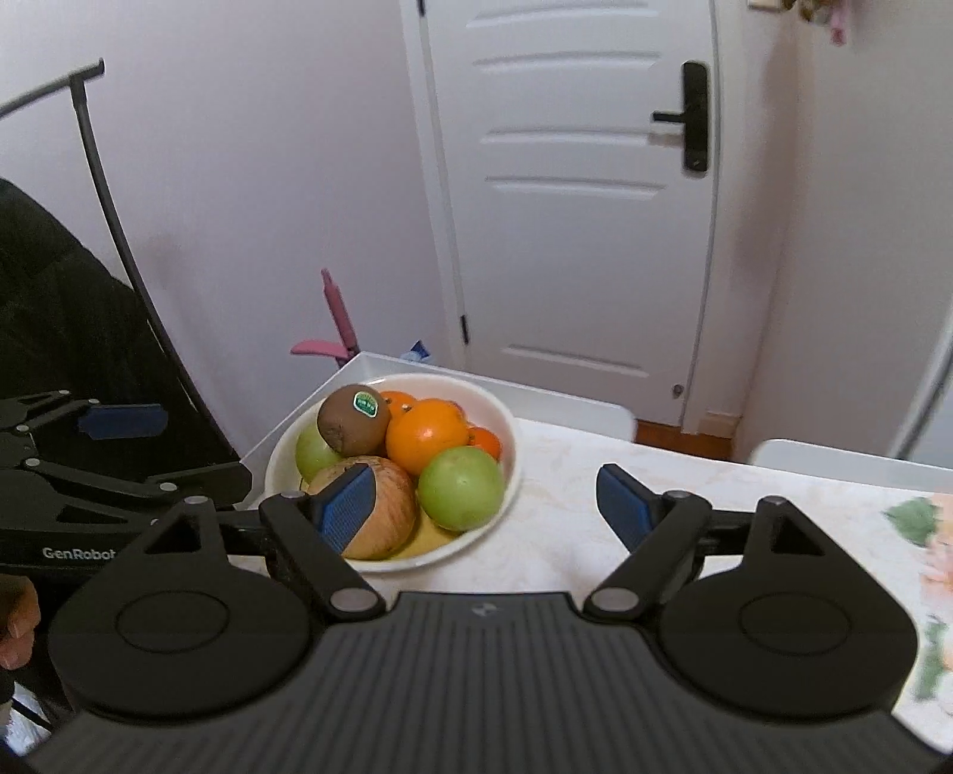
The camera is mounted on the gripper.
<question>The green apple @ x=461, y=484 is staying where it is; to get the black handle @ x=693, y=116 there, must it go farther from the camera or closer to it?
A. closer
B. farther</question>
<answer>A</answer>
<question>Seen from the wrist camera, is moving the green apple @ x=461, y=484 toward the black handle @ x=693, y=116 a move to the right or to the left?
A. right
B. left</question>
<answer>A</answer>
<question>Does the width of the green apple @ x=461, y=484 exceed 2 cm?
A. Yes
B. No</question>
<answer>A</answer>
